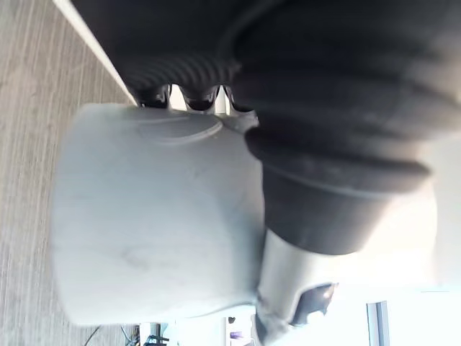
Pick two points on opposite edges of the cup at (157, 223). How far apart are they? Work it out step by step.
True span ≈ 8.6 cm
Endpoints: (157, 109), (157, 321)
Apparent span = 321 - 109 = 212 px
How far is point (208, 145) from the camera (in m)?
0.087
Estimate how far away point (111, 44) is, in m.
0.061
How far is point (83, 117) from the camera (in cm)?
8.7
